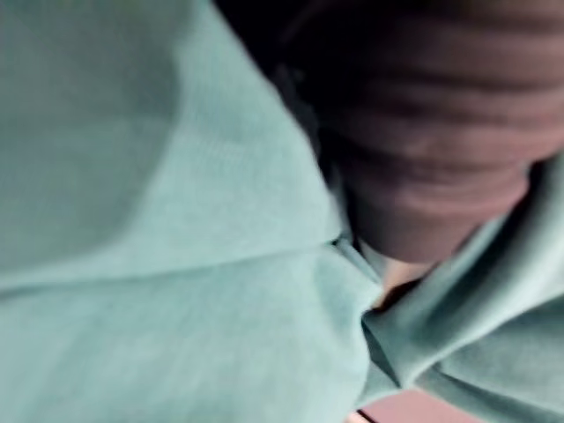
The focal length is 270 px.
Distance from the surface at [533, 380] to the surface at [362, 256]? Around 81 mm.
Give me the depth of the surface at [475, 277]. Around 82 mm.
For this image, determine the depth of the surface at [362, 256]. Around 77 mm.
